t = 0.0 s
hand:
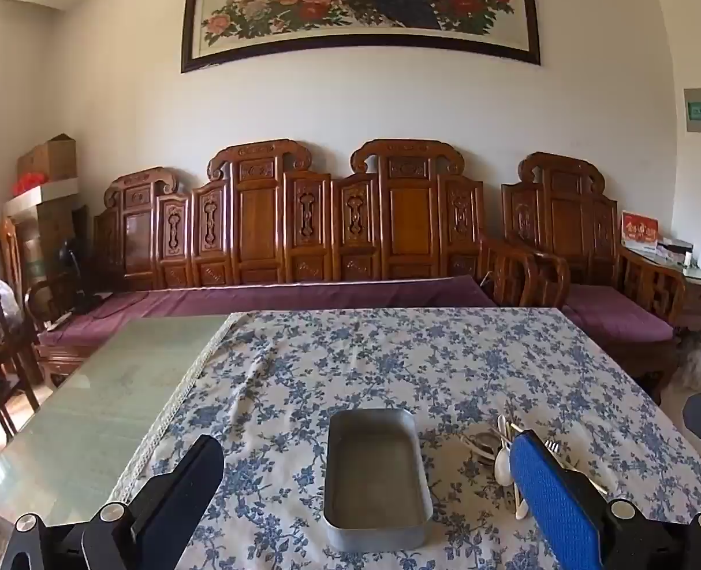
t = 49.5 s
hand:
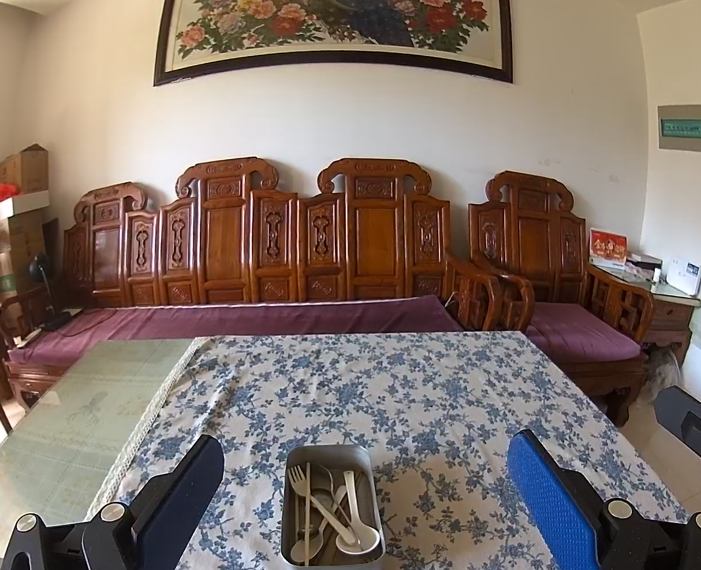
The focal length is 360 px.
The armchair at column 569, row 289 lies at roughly 1.63 metres from the camera.
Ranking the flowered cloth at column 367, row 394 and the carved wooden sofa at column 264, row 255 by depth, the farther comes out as the carved wooden sofa.
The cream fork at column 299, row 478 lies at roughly 0.46 metres from the camera.
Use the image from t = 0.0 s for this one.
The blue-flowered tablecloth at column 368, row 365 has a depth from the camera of 0.72 metres.
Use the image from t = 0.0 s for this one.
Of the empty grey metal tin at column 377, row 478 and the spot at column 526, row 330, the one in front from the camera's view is the empty grey metal tin at column 377, row 478.
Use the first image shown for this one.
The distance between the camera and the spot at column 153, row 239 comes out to 1.68 metres.
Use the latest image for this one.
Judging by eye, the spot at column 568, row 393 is 0.69 metres from the camera.
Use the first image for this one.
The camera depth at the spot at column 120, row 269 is 1.69 metres.
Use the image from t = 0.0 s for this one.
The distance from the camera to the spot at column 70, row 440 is 0.47 metres.
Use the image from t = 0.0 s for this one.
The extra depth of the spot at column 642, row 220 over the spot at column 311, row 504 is 1.07 metres.
